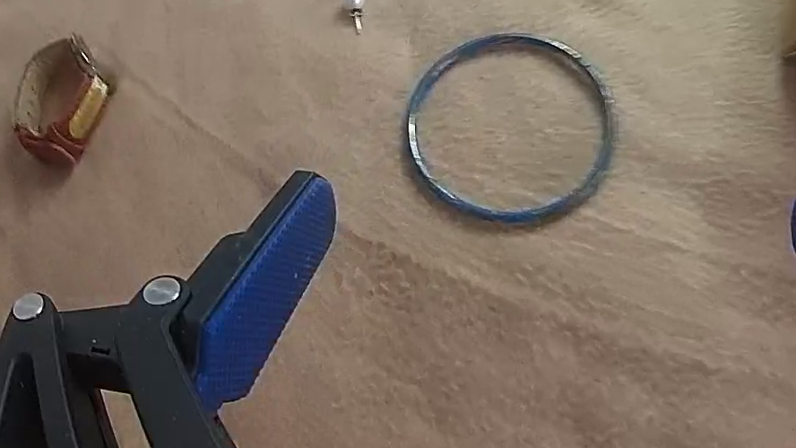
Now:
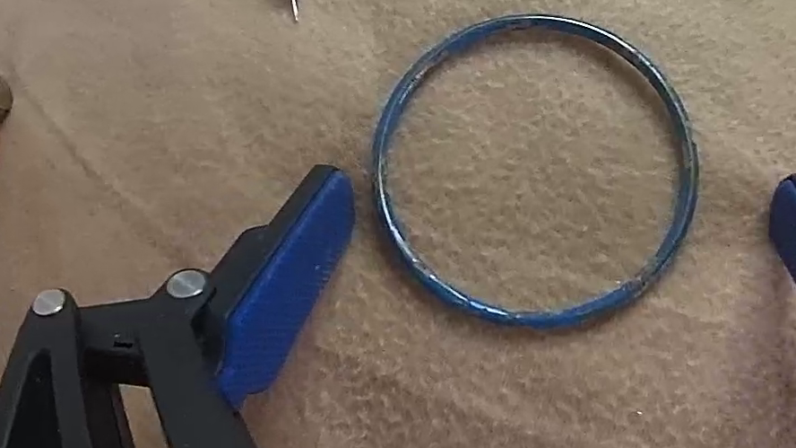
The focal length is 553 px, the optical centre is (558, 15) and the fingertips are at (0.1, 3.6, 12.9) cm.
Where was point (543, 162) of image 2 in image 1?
[516, 123]
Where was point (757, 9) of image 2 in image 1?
[668, 34]
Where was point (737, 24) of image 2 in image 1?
[652, 44]
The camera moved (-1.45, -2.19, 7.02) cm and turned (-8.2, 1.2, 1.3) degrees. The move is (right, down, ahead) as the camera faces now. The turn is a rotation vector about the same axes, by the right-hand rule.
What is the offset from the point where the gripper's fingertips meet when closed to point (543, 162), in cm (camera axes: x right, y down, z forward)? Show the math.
Same point in image 1: (516, 123)
Lens distortion: small
With the camera's turn undone = (516, 123) rotated by (8.2, -1.2, -1.3) degrees = (507, 44)
Disparity in y = 44 − 162 = -118 px
Pixels from centre = 44 − 15 = 29 px
Depth = (focal length × move down − pixels from centre × move ahead) ÷ disparity = (553 × (-2.19) − 29 × 7.02) ÷ (-118) = (-1211.07 − 203.58) ÷ (-118) = -1414.65 ÷ (-118) = 12.0 cm
Right of the camera = (x − centre x) × depth ÷ focal length = (543 − 558) × 12.0 ÷ 553 = -0.3 cm
Down from the camera = (y − centre y) × depth ÷ focal length = (162 − 15) × 12.0 ÷ 553 = 3.2 cm
Offset = (right, down, depth) − fingertips = (-0.3, 3.2, 12.0) − (0.1, 3.6, 12.9) = (-0.4, -0.4, -0.9) cm
Between the fingers? yes
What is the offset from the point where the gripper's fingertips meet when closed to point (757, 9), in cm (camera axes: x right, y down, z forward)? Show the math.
Same point in image 1: (668, 34)
Lens distortion: too large to triangulate
Depth by eye ≈ 13.7 cm
Right of the camera ≈ 5.2 cm
Down from the camera ≈ -0.2 cm
Offset = (right, down, depth) − fingertips = (5.2, -0.2, 13.7) − (0.1, 3.6, 12.9) = (5.1, -3.8, 0.8) cm
Between the fingers? no
